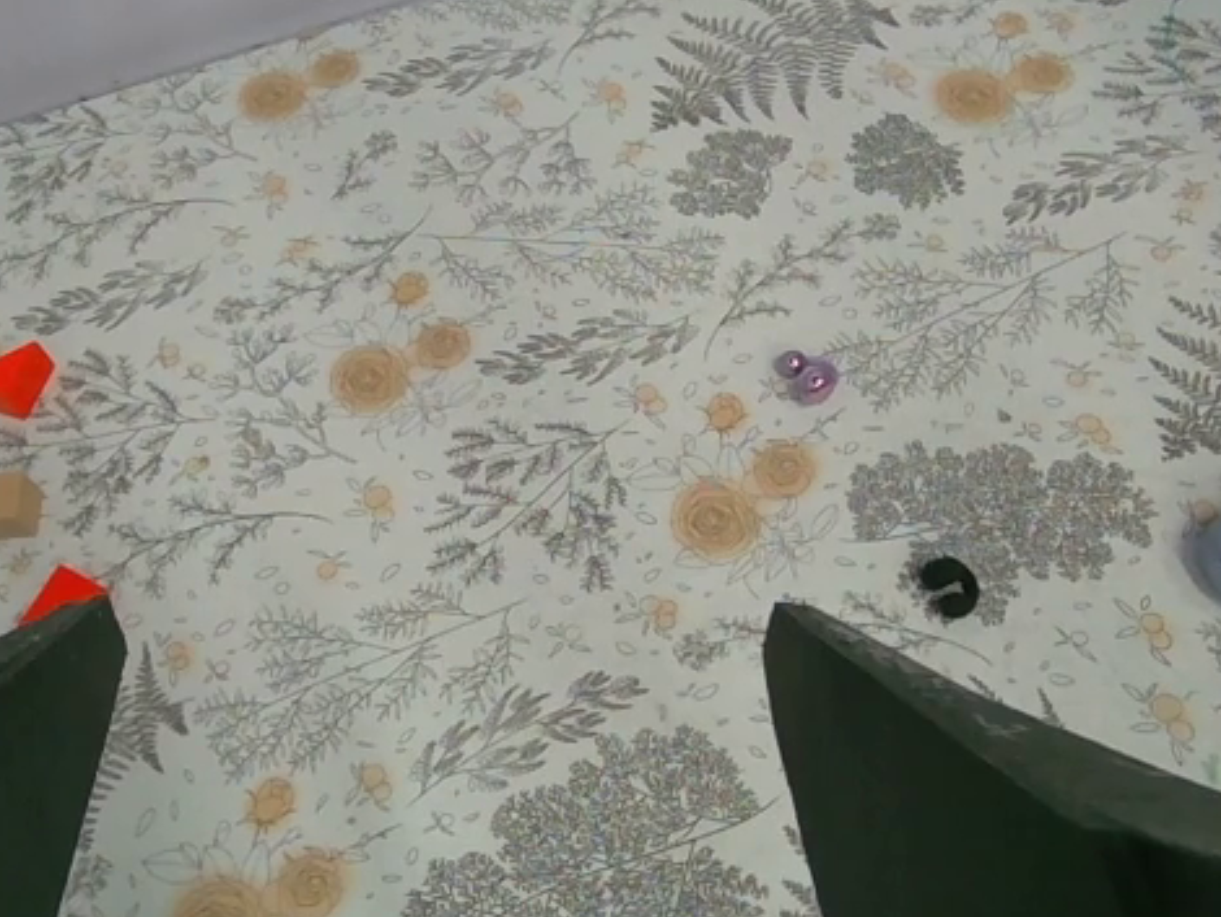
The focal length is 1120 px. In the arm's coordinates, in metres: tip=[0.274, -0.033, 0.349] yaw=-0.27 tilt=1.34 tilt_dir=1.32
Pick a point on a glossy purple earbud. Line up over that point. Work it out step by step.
Glossy purple earbud: at (806, 372)
Spot straight below the gripper: (530, 904)
Offset right in the image ≈ 0.141 m
Offset up in the image ≈ 0.237 m
Image right, in the arm's axes = (cos(yaw), sin(yaw)) = (cos(-0.27), sin(-0.27)) = (0.964, -0.267)
Image up, in the arm's axes = (-sin(yaw), cos(yaw)) = (0.267, 0.964)
Move = offset right · image right + offset up · image up = 0.141 · (0.964, -0.267) + 0.237 · (0.267, 0.964) = (0.199, 0.191) m
Target = tip + move = (0.274, -0.033) + (0.199, 0.191) = (0.473, 0.158) m
Distance to move = √(0.199² + 0.191²) = 0.276 m
Already lined up (within 0.02 m)? 0.276 ≥ 0.02, so no
